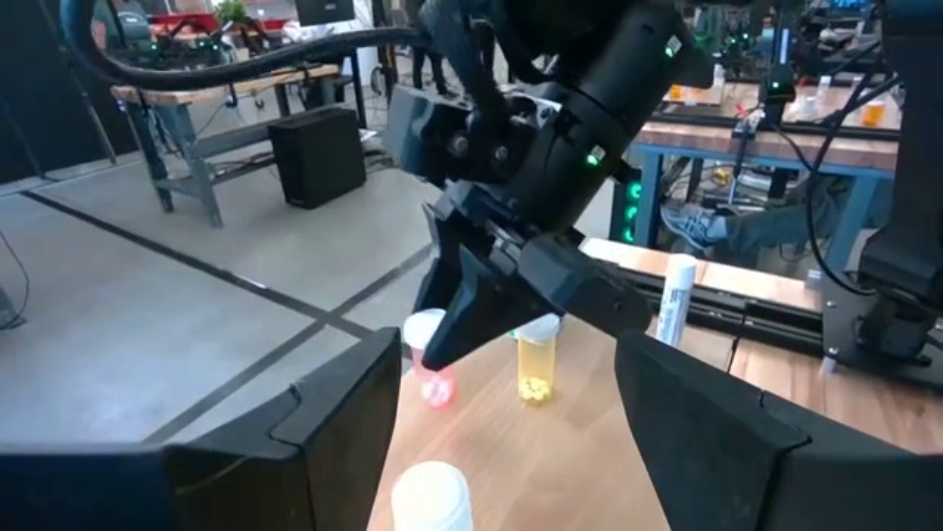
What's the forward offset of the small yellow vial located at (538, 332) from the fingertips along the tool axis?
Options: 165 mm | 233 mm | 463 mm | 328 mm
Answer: 165 mm
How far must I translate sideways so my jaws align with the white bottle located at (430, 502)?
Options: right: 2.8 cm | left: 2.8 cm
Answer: left: 2.8 cm
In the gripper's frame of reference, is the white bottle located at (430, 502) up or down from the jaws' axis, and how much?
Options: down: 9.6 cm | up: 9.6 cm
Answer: down: 9.6 cm
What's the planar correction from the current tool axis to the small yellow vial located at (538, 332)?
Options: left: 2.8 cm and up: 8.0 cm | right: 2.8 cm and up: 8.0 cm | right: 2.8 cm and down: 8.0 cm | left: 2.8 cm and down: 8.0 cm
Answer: right: 2.8 cm and down: 8.0 cm
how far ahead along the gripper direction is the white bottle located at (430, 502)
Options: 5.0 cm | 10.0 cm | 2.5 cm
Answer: 5.0 cm
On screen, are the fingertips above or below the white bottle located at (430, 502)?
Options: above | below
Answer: above
